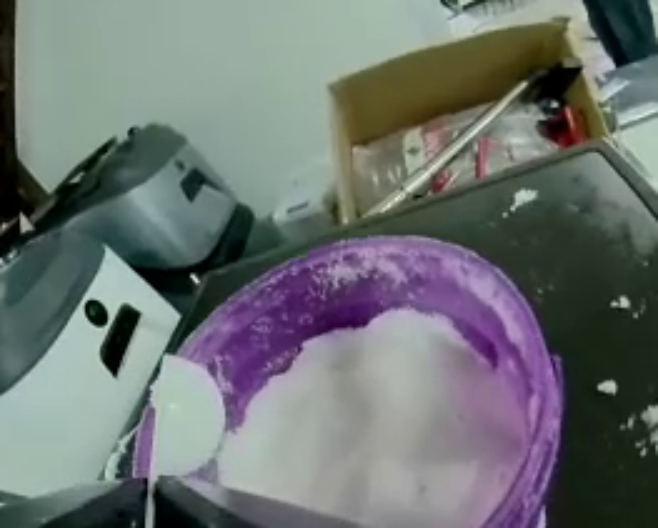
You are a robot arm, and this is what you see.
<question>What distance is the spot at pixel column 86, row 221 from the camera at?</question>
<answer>93.7 cm</answer>
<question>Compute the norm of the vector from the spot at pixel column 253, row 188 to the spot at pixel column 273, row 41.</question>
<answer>57.4 cm</answer>
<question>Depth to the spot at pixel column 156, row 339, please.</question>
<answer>68.2 cm</answer>
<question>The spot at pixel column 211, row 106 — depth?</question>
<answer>136.0 cm</answer>
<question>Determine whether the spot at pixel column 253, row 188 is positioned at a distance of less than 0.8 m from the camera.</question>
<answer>No</answer>
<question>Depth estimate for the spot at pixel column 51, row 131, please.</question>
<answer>134.7 cm</answer>
